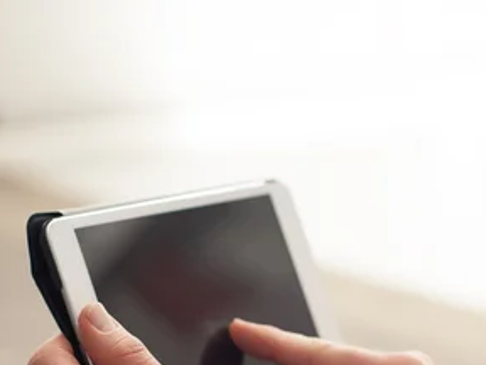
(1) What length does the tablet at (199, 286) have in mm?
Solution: 180 millimeters
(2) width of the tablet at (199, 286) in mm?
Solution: 126 millimeters
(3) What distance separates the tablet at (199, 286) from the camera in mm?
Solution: 1165 millimeters
